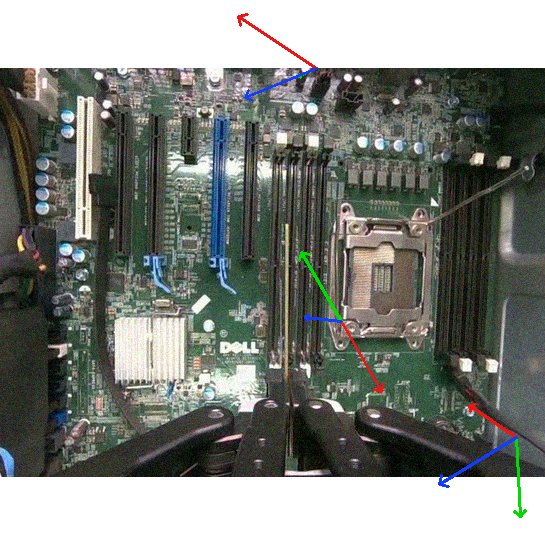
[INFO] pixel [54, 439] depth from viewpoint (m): 0.208
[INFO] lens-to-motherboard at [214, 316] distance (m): 0.228
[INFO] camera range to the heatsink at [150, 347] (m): 0.216
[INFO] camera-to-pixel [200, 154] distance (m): 0.223
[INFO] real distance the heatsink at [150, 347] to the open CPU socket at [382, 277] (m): 0.166
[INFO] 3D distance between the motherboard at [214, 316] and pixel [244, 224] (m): 0.065
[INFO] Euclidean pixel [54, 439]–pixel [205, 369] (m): 0.101
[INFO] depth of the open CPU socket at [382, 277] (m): 0.238
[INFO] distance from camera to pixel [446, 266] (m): 0.244
